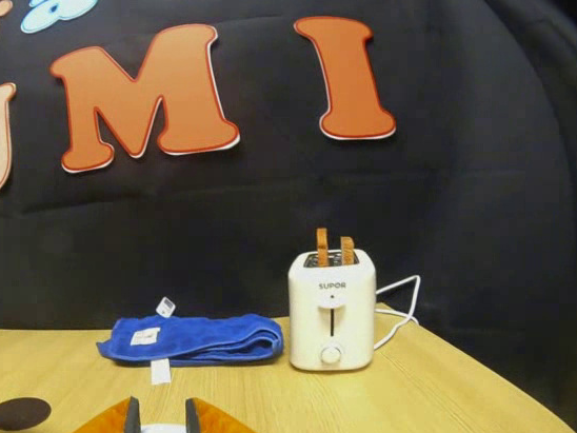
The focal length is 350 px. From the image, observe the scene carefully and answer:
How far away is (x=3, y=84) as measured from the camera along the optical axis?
0.529 m

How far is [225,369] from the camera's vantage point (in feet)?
1.442

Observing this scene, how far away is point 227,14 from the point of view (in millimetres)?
574

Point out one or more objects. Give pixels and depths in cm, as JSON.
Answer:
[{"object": "blue cloth", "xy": [192, 337], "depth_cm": 49.5}, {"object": "white toaster", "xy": [332, 323], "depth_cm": 40.4}, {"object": "dark round coaster", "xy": [19, 413], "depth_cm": 24.8}]

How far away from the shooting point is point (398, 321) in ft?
1.856

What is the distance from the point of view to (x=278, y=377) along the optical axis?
1.340 ft

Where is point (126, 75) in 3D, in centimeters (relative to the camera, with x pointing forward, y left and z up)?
(56.1, 28.7, 33.0)

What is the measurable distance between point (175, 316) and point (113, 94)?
52.5 centimetres

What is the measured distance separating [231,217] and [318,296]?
0.264 meters

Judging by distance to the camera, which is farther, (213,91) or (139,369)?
(213,91)

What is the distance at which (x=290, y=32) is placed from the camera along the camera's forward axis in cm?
57.9

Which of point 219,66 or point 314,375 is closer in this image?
point 314,375

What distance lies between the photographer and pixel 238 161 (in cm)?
59.3

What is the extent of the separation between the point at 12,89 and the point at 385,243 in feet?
2.912

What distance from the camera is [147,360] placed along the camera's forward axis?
0.443 metres

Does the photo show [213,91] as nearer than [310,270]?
No

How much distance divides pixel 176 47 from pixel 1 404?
0.760m

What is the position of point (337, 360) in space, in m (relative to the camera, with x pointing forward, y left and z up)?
(0.395, -0.076, -0.199)
